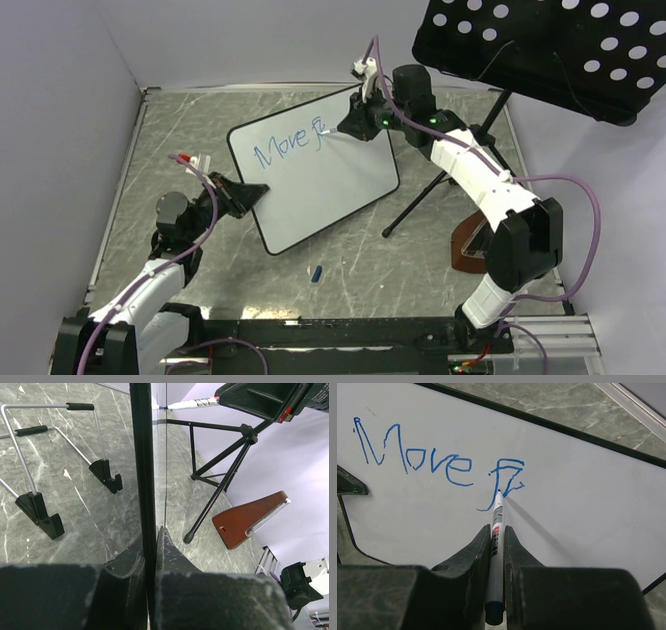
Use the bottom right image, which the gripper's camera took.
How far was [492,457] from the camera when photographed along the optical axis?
0.192 meters

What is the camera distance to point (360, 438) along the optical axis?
0.215 m

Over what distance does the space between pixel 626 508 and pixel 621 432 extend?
30.9 cm

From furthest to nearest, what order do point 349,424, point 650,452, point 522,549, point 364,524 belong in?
point 650,452 > point 364,524 > point 349,424 > point 522,549

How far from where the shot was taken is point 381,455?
0.723 ft

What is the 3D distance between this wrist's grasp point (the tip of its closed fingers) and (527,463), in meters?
0.073

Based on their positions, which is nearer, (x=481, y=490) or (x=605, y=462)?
(x=605, y=462)

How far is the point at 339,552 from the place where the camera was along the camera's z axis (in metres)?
0.452

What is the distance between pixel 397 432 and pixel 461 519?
0.114 m

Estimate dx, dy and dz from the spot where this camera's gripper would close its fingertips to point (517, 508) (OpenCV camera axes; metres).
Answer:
(0.018, -0.015, 0.066)

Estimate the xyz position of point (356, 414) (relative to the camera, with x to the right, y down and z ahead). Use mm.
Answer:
(-150, -92, 201)

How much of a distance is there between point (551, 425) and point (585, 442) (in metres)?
0.032

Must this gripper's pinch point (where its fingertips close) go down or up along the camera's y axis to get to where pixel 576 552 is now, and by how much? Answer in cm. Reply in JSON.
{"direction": "down", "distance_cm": 3.5}

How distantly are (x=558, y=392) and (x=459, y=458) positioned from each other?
0.391 m

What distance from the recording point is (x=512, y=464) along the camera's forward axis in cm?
19.1

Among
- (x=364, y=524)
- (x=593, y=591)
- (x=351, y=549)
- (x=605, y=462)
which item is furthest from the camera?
(x=351, y=549)

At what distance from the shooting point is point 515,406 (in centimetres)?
48.2

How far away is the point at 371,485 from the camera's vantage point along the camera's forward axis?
0.248 metres

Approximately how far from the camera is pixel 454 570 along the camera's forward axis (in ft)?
0.229

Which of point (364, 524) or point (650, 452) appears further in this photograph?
point (650, 452)

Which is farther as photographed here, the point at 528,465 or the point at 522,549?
the point at 528,465

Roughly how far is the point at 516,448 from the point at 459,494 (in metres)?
0.084

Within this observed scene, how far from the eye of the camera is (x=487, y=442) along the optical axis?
18.5 cm

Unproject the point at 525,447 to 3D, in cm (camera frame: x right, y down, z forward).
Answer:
(1.8, -5.2, 17.9)

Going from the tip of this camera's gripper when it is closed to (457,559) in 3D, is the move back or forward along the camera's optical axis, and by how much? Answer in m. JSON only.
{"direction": "back", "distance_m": 0.064}

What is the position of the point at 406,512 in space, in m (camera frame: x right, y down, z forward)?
(-0.128, 0.010, 0.259)

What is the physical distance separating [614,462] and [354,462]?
27.8 centimetres
